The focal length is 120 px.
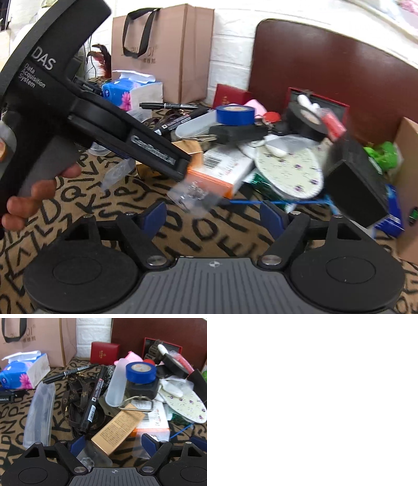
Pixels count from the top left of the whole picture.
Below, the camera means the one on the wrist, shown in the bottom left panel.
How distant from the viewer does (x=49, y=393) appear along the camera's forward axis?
0.691 ft

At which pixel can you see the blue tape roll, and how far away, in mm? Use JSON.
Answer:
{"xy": [140, 371], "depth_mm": 187}

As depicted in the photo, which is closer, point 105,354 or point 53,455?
point 53,455

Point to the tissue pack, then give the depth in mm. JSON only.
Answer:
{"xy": [24, 371], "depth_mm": 216}

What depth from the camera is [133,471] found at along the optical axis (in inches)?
2.21

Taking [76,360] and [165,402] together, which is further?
[76,360]

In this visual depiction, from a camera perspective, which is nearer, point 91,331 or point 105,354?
point 105,354

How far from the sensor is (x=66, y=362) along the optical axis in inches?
12.71

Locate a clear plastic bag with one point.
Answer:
[93,456]

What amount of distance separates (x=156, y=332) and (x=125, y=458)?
36.8 cm

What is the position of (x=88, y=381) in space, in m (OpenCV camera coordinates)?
(-0.028, -0.038, 0.212)

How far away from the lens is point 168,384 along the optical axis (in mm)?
210

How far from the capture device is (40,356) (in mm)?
257

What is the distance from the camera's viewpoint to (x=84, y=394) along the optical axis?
0.604 feet

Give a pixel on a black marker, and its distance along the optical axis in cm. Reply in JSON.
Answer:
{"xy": [92, 402], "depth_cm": 17.3}

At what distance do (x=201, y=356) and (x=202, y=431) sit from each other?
315mm

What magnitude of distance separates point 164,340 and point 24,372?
41.4 centimetres

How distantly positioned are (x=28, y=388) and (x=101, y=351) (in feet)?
0.748

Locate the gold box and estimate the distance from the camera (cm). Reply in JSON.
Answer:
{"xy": [117, 428], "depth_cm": 14.9}

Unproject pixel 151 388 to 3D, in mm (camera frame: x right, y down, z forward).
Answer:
(82, -24, 186)

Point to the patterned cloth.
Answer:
(10, 425)

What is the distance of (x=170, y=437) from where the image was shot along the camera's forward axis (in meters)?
0.170

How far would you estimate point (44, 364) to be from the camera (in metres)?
0.280
